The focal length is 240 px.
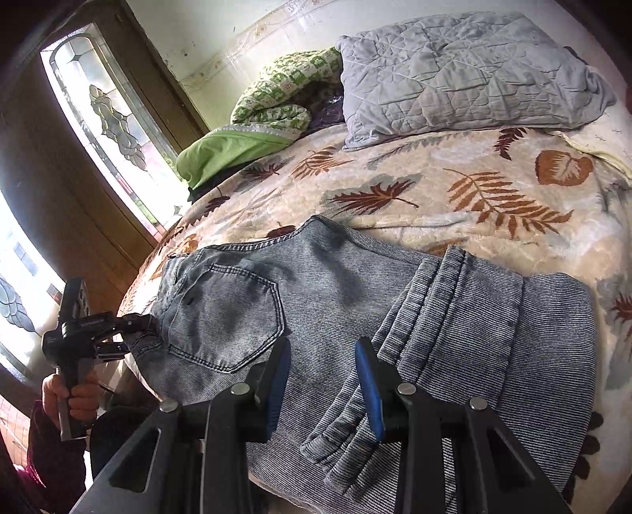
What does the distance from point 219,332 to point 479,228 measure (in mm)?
272

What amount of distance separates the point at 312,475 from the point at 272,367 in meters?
0.094

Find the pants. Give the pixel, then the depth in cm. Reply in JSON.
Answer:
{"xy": [356, 316], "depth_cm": 17.9}

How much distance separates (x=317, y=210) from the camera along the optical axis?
1.125ft

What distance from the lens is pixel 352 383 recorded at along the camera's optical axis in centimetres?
14.7

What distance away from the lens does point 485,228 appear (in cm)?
19.4

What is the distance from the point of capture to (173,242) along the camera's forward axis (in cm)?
53.1

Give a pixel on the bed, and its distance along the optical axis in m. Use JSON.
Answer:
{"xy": [474, 190], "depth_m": 0.243}

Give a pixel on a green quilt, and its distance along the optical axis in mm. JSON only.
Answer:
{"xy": [269, 115], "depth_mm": 567}

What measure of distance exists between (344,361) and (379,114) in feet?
1.527

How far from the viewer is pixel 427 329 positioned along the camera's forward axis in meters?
0.140

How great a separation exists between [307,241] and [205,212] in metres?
0.469

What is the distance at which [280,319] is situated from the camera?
0.208 metres

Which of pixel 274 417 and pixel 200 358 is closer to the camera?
pixel 274 417

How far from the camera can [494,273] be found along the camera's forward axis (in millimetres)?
139

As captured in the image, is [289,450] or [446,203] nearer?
[289,450]

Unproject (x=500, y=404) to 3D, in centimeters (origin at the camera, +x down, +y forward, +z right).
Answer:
(6.8, 9.2, 9.9)

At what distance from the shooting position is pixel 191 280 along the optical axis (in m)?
0.276

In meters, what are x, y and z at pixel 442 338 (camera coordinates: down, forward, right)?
(0.036, 0.132, 0.074)

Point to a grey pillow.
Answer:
[454, 71]
